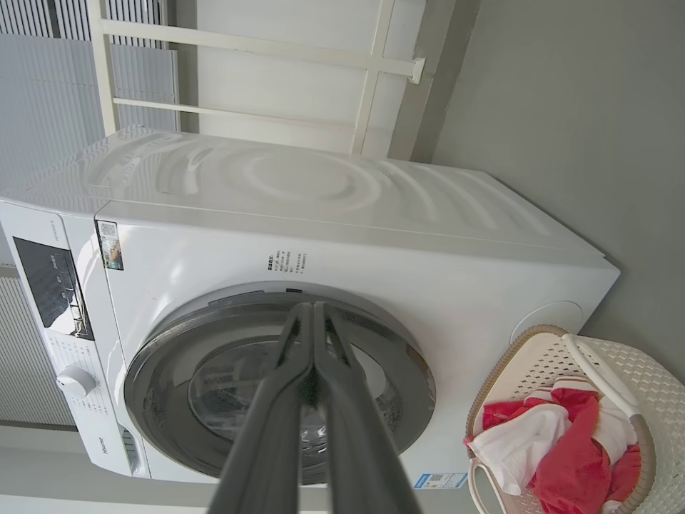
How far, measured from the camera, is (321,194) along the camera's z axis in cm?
60.0

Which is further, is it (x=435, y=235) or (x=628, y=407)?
(x=435, y=235)

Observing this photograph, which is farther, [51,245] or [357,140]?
[357,140]

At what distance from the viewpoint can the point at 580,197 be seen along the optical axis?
63.7cm

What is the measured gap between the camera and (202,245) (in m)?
0.424

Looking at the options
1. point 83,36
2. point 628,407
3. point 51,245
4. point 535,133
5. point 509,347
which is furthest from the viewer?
point 83,36

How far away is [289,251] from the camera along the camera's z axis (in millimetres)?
441

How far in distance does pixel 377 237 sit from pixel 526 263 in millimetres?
203

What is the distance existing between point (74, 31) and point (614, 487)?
174.1cm

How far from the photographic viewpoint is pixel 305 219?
48.7 centimetres

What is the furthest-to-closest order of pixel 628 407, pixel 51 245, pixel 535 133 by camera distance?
1. pixel 535 133
2. pixel 51 245
3. pixel 628 407

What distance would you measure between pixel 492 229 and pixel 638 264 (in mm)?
195

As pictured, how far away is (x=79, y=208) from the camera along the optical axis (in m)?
0.400

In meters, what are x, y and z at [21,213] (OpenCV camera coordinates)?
(-0.397, -0.056, 0.386)

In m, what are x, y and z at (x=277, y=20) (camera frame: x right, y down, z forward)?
(-0.230, -0.817, 1.240)

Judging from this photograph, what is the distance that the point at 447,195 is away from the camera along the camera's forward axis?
714mm

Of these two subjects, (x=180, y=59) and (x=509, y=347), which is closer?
(x=509, y=347)

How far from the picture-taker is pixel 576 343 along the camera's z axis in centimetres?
42.6

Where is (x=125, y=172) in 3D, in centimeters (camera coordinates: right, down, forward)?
(-36.2, -14.2, 55.2)

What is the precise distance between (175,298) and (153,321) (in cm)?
5.6

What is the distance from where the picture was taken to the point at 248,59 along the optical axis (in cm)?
125.3

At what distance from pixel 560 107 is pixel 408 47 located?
807 mm

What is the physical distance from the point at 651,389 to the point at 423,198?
423 mm
